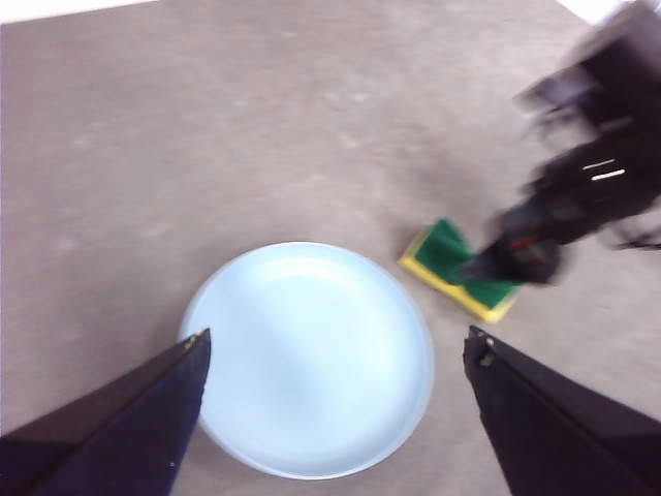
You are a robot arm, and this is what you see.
I want a half-size crop that excludes the part of the cloth located at x=449, y=264. Which half do I discard, left or right?

right

Should the camera swing left or right to bring the cloth located at x=449, y=264 toward the centre of the view?

right

